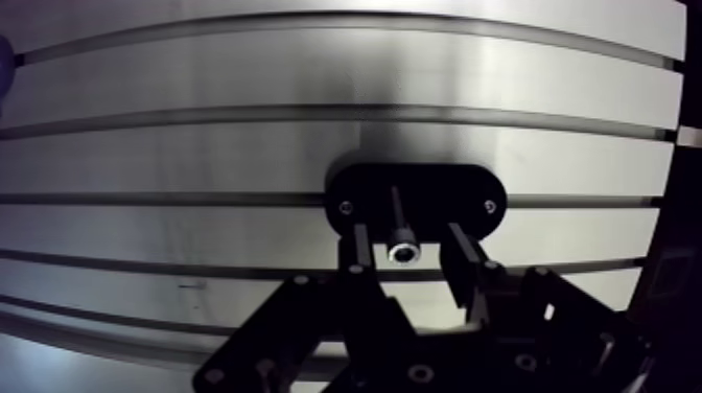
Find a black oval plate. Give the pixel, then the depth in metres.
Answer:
(449, 193), 0.215 metres

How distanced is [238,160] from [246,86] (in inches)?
1.66

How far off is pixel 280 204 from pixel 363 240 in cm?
8.5

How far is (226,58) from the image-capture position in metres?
0.200

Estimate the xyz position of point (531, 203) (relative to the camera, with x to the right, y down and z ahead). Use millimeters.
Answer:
(123, 2, 231)

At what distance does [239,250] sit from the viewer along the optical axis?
241mm

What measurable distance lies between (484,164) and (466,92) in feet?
0.141

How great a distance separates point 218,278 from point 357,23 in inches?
6.95

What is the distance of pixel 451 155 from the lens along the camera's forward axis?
0.217 metres

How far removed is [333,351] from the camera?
0.889 ft

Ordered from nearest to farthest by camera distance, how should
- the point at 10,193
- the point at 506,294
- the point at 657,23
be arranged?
the point at 506,294 < the point at 657,23 < the point at 10,193

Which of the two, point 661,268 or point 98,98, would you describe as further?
point 661,268

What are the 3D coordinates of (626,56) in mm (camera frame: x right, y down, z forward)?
(186, -92, 195)

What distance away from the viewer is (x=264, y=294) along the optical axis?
25.3 centimetres

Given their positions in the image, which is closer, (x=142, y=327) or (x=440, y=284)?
(x=440, y=284)

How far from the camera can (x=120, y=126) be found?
216 millimetres

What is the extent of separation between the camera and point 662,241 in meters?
0.235

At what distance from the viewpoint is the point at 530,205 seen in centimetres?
23.0
